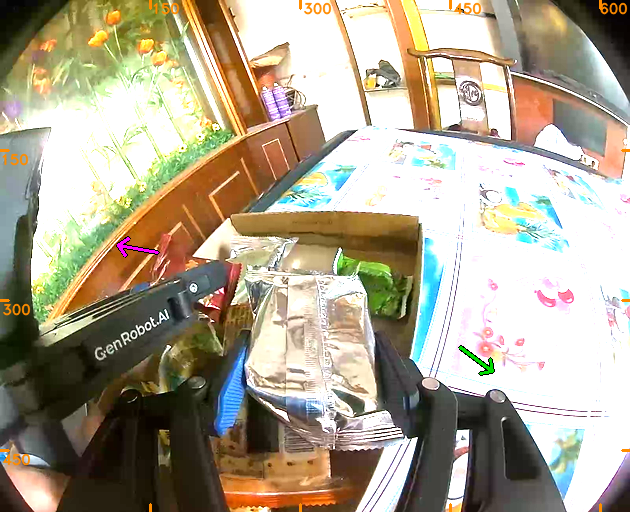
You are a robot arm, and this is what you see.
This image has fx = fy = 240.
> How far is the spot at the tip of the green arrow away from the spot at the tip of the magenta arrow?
roughly 98.2 centimeters
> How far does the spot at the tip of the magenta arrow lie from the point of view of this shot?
roughly 65.5 centimeters
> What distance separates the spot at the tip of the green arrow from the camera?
roughly 11.4 centimeters
